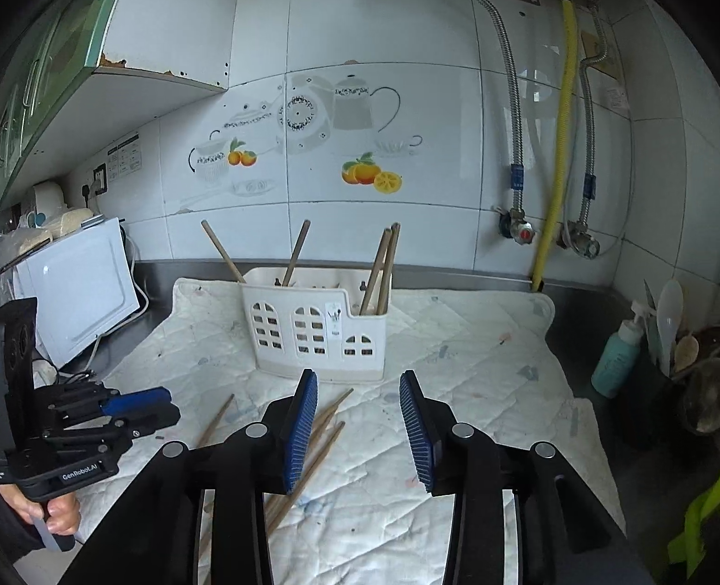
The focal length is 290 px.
- Who is nearer to the camera, the holder at pixel (317, 334) or the spot at (239, 199)?
- The holder at pixel (317, 334).
- Who is nearer to the camera, the spot at (216, 433) or the spot at (414, 539)?
- The spot at (414, 539).
- Who is nearer to the camera, the spot at (581, 298) or the spot at (230, 239)?
- The spot at (581, 298).
